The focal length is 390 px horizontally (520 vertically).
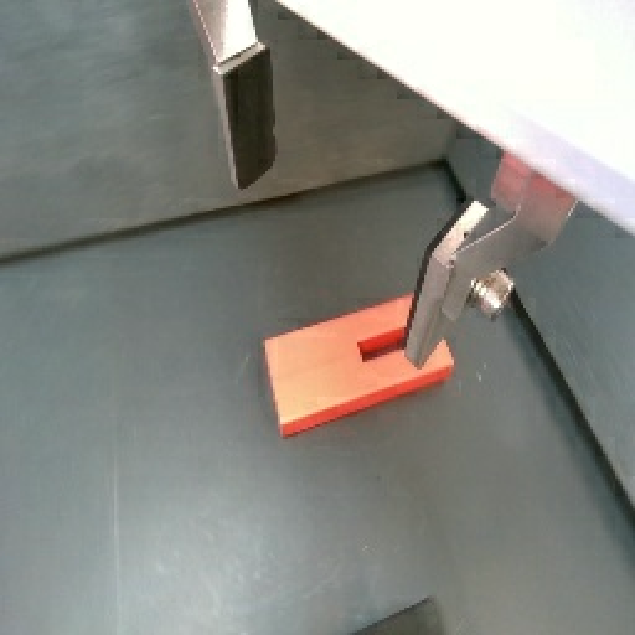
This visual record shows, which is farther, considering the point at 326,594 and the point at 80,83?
the point at 80,83

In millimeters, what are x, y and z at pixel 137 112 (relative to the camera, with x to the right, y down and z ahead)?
(-110, -98, 246)

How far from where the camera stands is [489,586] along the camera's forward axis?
0.184 m

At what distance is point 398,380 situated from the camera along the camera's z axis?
21.1cm

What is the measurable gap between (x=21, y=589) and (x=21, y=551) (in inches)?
0.50

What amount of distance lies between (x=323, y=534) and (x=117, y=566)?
9.9 cm

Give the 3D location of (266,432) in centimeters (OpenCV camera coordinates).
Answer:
(-2.4, 4.7, 21.2)

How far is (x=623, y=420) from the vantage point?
199mm

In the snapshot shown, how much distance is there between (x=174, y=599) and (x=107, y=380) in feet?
0.323

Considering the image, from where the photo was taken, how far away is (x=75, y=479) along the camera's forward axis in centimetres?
19.8

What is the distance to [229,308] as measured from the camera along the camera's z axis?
24.4 cm

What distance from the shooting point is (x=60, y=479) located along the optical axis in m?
0.197

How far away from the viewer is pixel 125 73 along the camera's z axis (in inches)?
9.44

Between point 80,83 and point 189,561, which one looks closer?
point 189,561

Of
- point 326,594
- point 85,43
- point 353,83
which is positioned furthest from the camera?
point 353,83

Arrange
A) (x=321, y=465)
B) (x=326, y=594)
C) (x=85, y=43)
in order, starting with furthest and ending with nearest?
(x=85, y=43) → (x=321, y=465) → (x=326, y=594)

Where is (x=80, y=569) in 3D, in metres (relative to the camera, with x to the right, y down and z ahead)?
(-0.108, 0.089, 0.181)

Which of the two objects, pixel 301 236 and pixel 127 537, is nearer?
pixel 127 537

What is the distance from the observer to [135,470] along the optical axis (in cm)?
20.1

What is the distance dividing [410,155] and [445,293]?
0.193m

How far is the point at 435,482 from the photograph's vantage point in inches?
8.02

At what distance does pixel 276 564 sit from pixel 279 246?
0.491ft

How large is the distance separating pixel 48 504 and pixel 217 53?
0.596ft
